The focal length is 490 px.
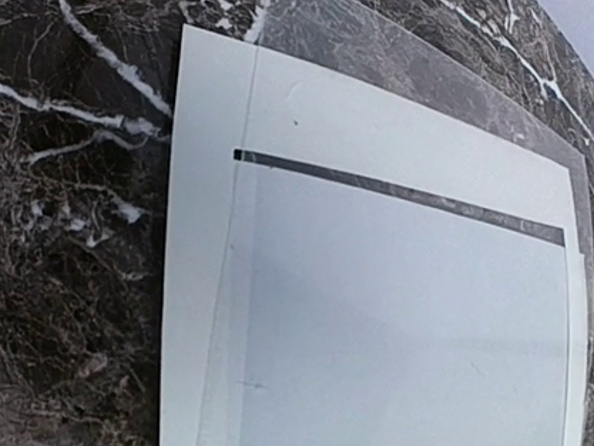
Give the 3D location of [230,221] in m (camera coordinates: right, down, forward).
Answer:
(-0.025, -0.001, 0.179)

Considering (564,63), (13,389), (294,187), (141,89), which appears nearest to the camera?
(13,389)

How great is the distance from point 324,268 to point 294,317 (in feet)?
0.082

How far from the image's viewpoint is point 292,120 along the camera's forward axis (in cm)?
20.6

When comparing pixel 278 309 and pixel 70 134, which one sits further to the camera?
pixel 278 309

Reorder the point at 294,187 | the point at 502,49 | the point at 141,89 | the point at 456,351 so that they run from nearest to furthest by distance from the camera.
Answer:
1. the point at 141,89
2. the point at 294,187
3. the point at 456,351
4. the point at 502,49

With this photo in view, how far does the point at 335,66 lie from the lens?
22.7 centimetres

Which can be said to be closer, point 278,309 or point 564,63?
point 278,309

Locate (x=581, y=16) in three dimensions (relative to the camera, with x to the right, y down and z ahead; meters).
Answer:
(0.278, -0.199, 0.391)

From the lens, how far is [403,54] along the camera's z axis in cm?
25.6

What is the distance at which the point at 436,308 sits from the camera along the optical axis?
23.4cm

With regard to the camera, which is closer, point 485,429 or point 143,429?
point 143,429

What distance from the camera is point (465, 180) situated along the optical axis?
26.4 centimetres

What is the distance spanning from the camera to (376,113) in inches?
9.26

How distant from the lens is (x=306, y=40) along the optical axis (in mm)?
221

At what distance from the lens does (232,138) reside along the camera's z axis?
186 millimetres

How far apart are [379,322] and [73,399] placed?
13.2 cm

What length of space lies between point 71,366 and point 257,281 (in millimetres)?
75

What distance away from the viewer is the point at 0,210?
140 mm

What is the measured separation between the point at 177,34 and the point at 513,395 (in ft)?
0.859

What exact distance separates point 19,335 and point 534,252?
11.37 inches

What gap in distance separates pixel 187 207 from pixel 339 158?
0.077m

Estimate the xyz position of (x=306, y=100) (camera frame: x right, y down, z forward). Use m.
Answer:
(0.005, -0.054, 0.213)
